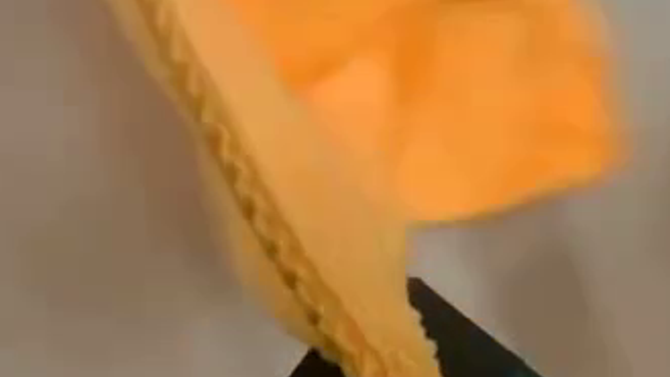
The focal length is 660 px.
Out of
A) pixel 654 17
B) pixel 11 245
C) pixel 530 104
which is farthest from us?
pixel 654 17

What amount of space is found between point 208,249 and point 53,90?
70 mm

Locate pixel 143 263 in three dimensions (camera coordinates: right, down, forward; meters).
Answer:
(-0.062, 0.025, 0.218)

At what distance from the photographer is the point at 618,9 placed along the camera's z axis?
275mm

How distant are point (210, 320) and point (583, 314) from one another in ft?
0.487

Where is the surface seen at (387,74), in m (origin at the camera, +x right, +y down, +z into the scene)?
(0.018, -0.039, 0.227)

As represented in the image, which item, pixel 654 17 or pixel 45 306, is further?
pixel 654 17

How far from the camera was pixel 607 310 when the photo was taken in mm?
270

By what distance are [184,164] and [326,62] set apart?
5.8cm

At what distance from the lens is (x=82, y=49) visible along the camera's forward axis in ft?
0.702

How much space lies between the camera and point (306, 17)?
0.728ft

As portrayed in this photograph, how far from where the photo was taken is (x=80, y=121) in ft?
0.699

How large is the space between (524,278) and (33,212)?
0.177m

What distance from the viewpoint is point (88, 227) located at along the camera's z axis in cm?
21.3

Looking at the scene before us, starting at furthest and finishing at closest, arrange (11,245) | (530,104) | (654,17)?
(654,17)
(530,104)
(11,245)

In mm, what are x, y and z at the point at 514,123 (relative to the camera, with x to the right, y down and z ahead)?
(66, -24, 245)

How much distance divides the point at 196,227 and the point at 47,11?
83 mm

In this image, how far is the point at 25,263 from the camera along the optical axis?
0.207 meters

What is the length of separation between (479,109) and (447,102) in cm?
1.4

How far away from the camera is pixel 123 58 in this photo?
217 mm

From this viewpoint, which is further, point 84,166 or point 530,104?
point 530,104

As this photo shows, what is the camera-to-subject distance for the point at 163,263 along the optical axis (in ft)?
0.719

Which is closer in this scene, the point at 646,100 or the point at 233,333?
the point at 233,333
